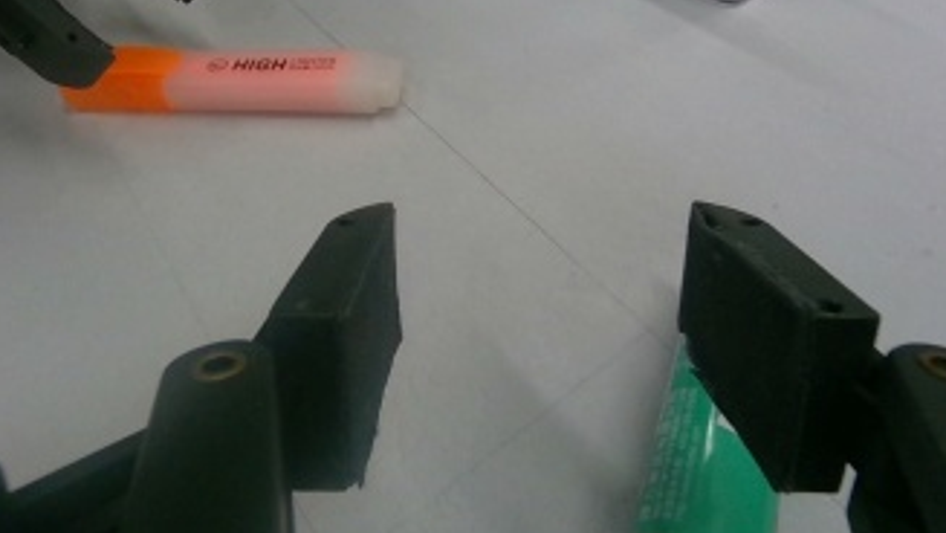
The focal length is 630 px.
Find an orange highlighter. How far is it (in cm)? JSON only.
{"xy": [160, 79], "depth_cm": 21.6}
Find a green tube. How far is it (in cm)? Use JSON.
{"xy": [704, 525], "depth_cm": 10.8}
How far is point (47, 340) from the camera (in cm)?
16.5
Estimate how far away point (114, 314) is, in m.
0.170
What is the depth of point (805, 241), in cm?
17.8
